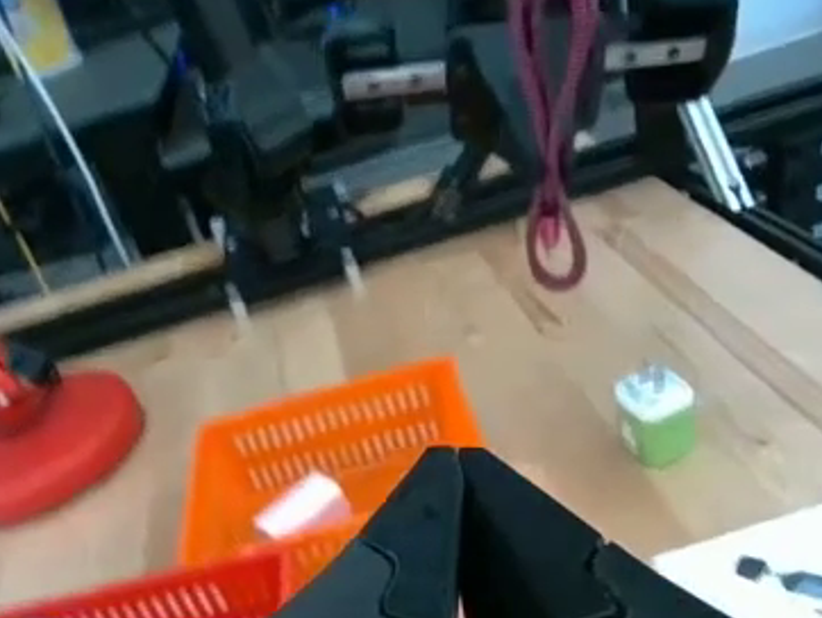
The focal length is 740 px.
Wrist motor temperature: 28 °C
[request] Is the small green-and-white cube at pixel x=655, y=414 small enough across to fit a 9.2 centimetres opening? Answer yes or no.
[reply] Yes.
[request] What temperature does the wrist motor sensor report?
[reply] The wrist motor sensor reports 28 °C.
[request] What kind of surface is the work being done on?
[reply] It is a light wooden tabletop.
[request] Compute the depth of the small green-and-white cube at pixel x=655, y=414 in camera coordinates. I need it in cm. Just the number.
[reply] 37.6
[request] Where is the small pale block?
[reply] In the orange basket
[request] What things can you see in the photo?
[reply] Baskets, a plug adapter, a looped cord, a red round base, gripper fingers
